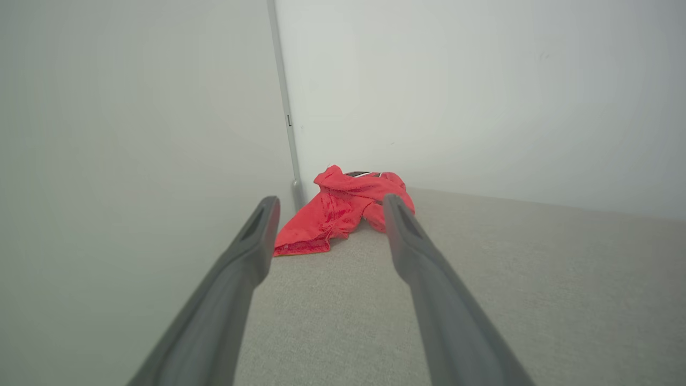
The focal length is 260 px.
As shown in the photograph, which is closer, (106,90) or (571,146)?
(106,90)

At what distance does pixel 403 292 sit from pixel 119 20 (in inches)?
23.12

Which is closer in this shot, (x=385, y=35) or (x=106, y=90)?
(x=106, y=90)

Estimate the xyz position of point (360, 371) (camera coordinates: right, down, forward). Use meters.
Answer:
(0.017, 0.167, 0.228)

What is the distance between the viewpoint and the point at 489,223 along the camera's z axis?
38.8 centimetres

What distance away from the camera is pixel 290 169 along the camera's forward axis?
870mm

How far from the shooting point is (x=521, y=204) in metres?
0.43

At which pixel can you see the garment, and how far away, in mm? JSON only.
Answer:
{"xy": [343, 209], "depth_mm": 428}

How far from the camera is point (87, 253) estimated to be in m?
0.39

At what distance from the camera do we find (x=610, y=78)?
1.593 feet

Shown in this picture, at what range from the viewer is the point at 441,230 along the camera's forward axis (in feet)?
1.26

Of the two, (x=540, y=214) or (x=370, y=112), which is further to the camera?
(x=370, y=112)

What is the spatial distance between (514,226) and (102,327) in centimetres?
67.6

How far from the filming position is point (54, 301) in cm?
35.4

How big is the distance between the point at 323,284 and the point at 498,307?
7.50 inches

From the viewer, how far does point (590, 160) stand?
21.56 inches

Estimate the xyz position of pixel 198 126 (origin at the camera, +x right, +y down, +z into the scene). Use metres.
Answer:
(-0.304, -0.123, 0.552)

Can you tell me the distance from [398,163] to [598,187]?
0.46m
